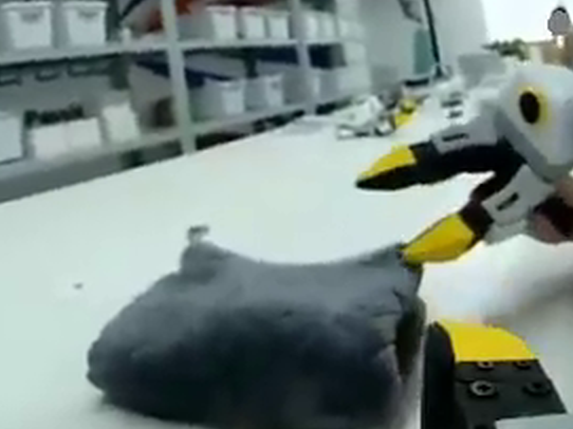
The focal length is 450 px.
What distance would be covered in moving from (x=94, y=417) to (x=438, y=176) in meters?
0.296

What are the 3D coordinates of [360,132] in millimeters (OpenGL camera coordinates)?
(223, 233, -1298)

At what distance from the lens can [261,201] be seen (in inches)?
30.26

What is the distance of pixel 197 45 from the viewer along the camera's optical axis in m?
2.756

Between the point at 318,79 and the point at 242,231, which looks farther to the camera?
the point at 318,79

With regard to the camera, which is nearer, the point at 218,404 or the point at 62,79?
the point at 218,404

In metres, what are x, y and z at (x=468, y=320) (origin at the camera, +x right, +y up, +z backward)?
(0.150, -0.088, -0.335)

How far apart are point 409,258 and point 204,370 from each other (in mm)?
145

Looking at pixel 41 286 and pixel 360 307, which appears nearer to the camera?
pixel 360 307

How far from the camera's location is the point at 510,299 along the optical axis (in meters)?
0.350

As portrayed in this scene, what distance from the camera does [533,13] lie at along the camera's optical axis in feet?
14.596

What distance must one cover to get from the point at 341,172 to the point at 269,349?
70.6 centimetres

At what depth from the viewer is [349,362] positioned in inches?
8.78

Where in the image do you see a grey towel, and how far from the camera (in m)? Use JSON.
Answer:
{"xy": [265, 345], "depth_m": 0.236}

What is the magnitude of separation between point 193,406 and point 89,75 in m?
2.965

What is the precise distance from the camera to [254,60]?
4.067 meters

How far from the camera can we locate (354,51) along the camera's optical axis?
5077 millimetres

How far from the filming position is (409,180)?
331 millimetres
